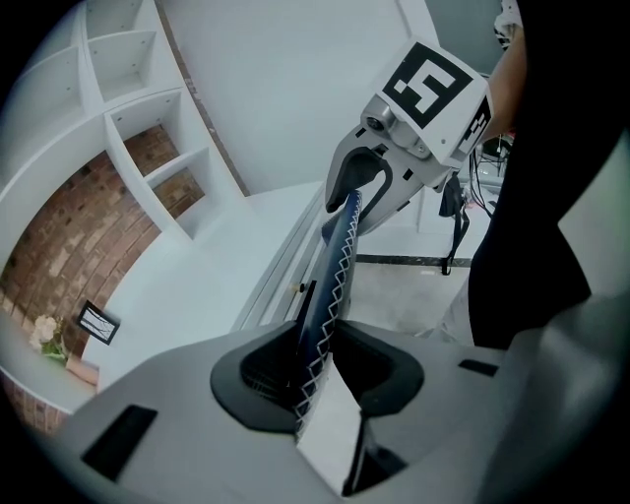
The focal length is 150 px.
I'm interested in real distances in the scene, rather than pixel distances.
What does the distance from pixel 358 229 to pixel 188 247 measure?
1.660 feet

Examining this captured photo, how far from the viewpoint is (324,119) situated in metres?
0.51

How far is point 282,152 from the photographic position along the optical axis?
2.227 ft

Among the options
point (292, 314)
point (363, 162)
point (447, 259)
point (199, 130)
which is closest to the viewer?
point (363, 162)

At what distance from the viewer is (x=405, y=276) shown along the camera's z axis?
0.89 m

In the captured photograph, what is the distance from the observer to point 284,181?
2.661 ft

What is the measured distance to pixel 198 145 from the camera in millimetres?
402

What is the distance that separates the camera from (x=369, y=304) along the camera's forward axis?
0.85 m

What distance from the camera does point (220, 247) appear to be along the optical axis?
32.7 cm

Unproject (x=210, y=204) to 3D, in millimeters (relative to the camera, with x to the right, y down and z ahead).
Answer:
(-486, -215, 607)

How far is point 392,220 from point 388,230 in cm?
8.1

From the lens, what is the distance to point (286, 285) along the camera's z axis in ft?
0.92

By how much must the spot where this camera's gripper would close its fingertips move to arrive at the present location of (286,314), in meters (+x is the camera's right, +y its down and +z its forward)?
(-0.060, 0.078, 0.172)

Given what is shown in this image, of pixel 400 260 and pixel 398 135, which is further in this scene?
pixel 400 260

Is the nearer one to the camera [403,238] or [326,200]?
[326,200]

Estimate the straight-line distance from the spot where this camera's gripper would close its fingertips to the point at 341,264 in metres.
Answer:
0.04

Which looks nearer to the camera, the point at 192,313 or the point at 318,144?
the point at 192,313

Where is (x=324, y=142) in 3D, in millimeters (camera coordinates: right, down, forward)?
(52, -485, 584)

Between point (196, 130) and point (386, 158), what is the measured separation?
2.110ft

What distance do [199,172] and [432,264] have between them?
4.616 ft

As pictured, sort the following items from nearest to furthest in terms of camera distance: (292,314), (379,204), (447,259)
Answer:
(379,204), (292,314), (447,259)

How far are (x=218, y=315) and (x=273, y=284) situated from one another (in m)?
0.10

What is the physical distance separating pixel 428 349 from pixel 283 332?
7.9cm

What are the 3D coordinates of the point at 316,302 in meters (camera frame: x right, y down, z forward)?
(0.003, 0.040, 0.107)

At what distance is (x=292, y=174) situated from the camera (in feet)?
2.51

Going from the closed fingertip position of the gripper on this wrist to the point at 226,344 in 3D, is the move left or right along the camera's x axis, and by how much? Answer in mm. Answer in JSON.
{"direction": "left", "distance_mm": 50}

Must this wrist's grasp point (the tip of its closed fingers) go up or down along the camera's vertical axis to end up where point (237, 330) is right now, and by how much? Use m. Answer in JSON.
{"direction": "down", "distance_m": 0.060}
